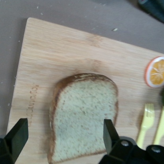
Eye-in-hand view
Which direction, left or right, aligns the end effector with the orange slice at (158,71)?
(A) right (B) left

(A)

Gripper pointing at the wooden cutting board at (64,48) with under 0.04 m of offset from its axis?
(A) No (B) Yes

(A)

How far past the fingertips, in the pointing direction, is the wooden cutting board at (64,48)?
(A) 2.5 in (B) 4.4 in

(A)

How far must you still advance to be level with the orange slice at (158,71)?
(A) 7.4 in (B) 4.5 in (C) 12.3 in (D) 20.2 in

(B)

